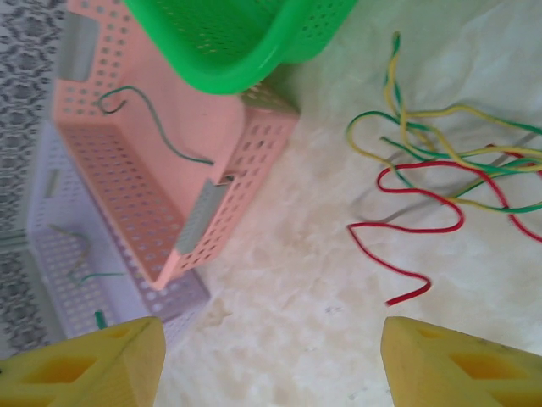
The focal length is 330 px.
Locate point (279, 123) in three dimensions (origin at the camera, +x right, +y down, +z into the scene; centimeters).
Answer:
(0.6, -6.5, 26.0)

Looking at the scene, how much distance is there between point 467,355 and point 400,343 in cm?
1.4

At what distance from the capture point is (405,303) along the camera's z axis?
0.821ft

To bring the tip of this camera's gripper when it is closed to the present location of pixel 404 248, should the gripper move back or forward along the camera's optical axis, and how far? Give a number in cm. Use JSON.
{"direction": "forward", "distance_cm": 15.2}

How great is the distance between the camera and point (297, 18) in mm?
167

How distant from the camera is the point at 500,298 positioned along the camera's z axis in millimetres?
210

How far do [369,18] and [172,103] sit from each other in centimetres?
24.4

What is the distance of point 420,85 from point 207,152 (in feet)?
0.729

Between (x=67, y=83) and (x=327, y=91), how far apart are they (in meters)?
0.333

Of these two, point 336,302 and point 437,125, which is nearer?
point 437,125

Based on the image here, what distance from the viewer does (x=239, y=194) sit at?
0.283 metres

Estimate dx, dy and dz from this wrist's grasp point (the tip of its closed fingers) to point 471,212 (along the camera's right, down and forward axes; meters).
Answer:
(0.129, -0.032, 0.121)

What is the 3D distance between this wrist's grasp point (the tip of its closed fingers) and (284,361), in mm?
274

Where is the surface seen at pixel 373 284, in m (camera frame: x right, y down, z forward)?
(0.081, 0.062, 0.265)

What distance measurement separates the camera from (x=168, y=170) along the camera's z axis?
1.368ft

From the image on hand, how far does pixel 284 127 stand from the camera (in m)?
0.271

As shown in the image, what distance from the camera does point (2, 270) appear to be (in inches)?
30.96

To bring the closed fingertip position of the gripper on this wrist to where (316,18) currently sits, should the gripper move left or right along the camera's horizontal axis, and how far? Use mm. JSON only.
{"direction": "right", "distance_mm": 26}

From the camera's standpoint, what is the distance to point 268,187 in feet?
1.052

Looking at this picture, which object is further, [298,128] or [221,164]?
[298,128]

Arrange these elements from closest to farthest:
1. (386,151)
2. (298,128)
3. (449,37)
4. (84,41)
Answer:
1. (449,37)
2. (386,151)
3. (298,128)
4. (84,41)

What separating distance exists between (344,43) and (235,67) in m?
0.103

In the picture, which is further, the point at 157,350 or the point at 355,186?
the point at 355,186

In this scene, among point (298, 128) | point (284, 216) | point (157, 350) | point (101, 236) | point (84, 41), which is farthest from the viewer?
point (101, 236)

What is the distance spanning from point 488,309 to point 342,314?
110 millimetres

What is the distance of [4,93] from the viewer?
0.527 m

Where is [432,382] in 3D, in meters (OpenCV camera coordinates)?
(0.032, 0.035, 0.065)
